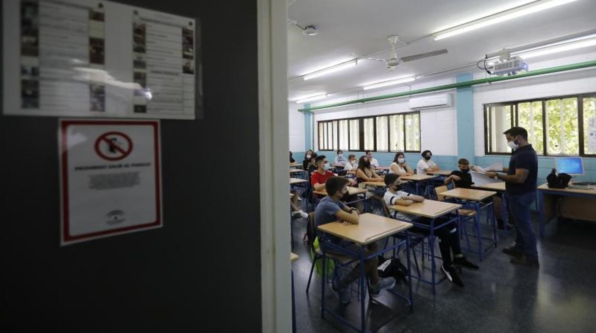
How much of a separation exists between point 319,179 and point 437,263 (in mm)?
2293

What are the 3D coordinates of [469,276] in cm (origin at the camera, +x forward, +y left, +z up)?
(304, -183, -118)

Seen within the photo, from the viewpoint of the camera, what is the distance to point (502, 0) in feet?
10.5

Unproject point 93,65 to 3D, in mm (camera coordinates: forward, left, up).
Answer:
(585, 422, 209)

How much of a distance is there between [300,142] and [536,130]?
24.1 feet

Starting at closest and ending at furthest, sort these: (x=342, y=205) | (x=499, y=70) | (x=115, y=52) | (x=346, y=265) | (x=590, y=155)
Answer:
(x=115, y=52), (x=346, y=265), (x=342, y=205), (x=499, y=70), (x=590, y=155)

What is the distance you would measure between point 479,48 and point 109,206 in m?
5.87

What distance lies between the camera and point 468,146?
657cm

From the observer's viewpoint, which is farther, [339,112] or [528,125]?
[339,112]

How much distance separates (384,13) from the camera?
11.5 ft

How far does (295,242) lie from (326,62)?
11.6ft

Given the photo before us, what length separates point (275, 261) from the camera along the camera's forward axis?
0.86 meters

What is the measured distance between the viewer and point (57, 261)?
1.82 feet

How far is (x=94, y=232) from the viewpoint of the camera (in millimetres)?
589

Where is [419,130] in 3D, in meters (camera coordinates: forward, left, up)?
(7.80, -3.33, 0.99)

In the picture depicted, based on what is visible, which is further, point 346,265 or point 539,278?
point 539,278

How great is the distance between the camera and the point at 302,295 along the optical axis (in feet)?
9.14

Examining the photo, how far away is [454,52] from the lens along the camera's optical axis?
502cm

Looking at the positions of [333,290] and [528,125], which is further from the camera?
[528,125]

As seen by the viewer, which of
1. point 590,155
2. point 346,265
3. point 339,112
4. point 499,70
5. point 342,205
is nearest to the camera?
point 346,265

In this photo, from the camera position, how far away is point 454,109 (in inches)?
271

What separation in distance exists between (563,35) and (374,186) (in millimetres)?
3663

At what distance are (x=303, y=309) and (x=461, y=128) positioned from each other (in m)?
6.03
